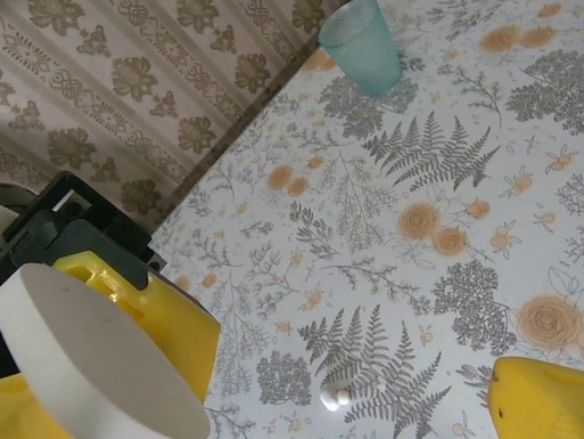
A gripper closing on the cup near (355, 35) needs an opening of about 6.7 cm.
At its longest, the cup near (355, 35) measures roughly 11.1 cm.
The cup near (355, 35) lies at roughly 50.4 cm from the camera.
